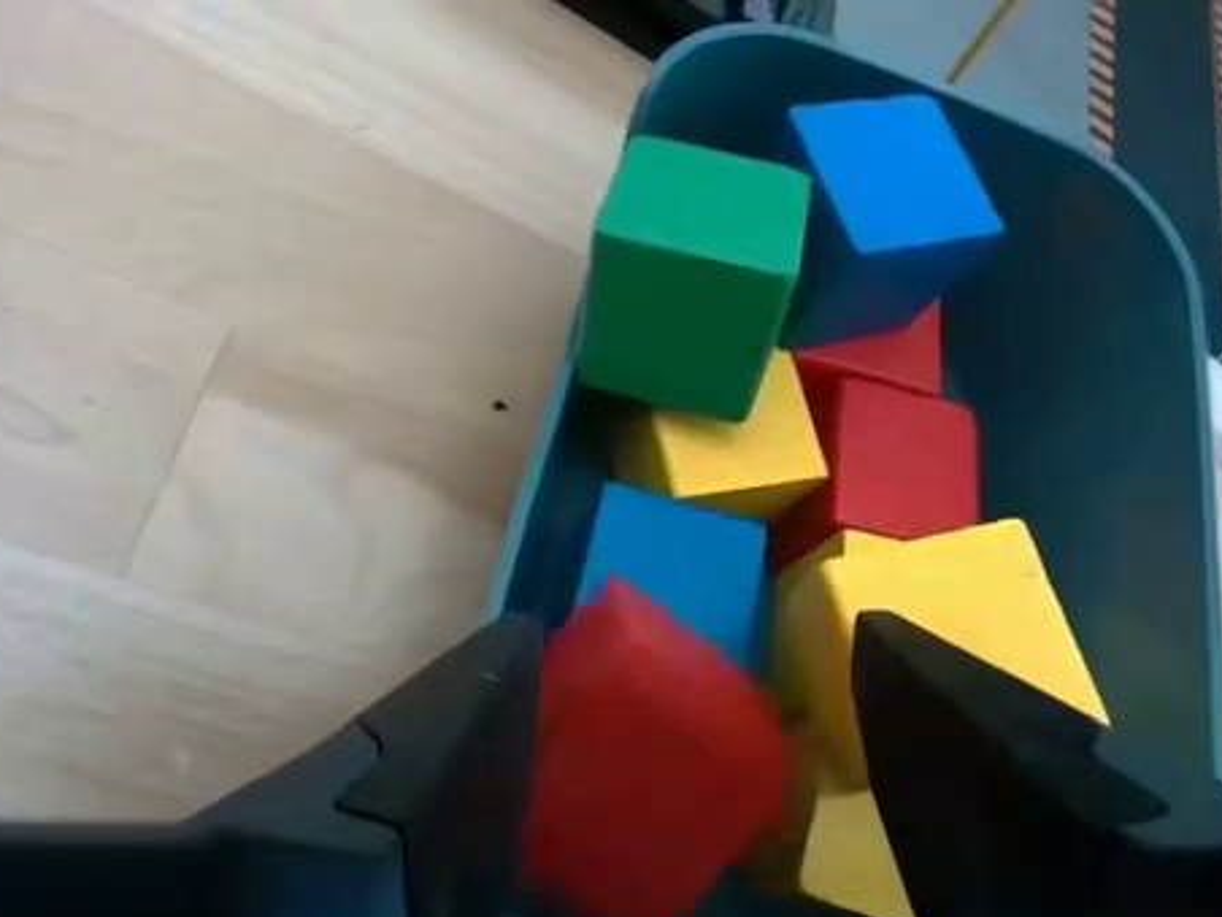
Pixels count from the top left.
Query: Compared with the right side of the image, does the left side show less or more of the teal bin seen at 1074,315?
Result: Less.
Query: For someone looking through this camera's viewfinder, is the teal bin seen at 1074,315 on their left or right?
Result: Right.
